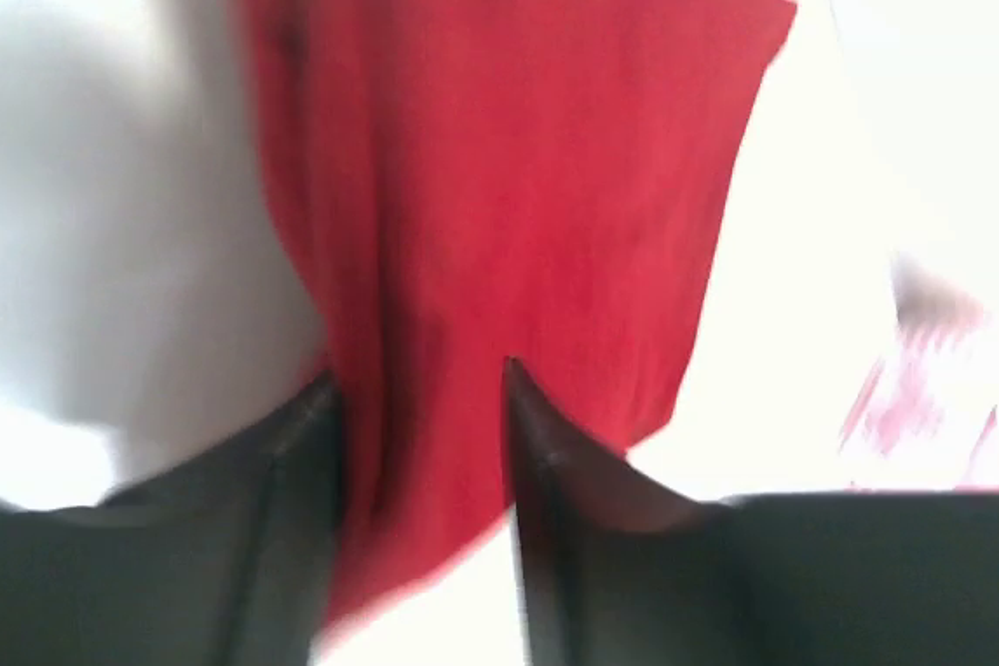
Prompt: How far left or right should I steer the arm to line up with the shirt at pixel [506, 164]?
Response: 21 mm right.

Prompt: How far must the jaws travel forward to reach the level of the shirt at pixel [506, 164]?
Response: 79 mm.

